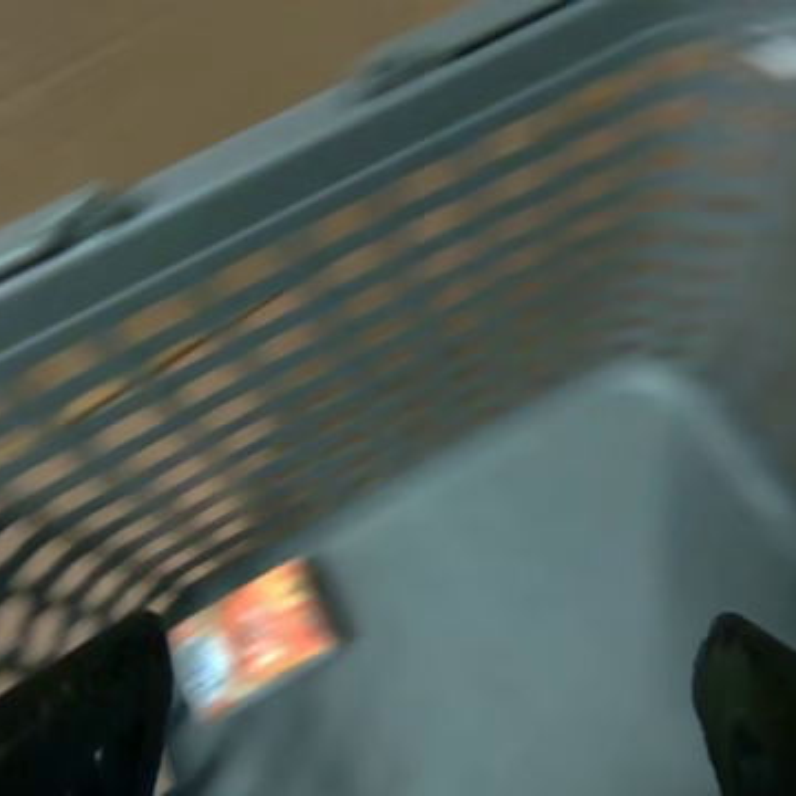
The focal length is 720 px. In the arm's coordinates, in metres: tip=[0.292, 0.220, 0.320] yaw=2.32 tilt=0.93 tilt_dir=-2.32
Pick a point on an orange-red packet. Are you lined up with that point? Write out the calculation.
Orange-red packet: at (259, 633)
Spot straight below the gripper: (486, 736)
Offset right in the image: about -0.115 m
Offset up in the image: about 0.047 m
Image right, in the arm's axes = (cos(yaw), sin(yaw)) = (cos(2.32), sin(2.32)) = (-0.681, 0.732)
Image up, in the arm's axes = (-sin(yaw), cos(yaw)) = (-0.732, -0.681)
Move = offset right * image right + offset up * image up = -0.115 * (-0.681, 0.732) + 0.047 * (-0.732, -0.681) = (0.044, -0.116) m
Target = tip + move = (0.292, 0.220) + (0.044, -0.116) = (0.336, 0.104) m
Length of the move = sqrt(0.044^2 + (-0.116)^2) = 0.124 m
Lined up (within 0.02 m)? 0.124 >= 0.02, so no
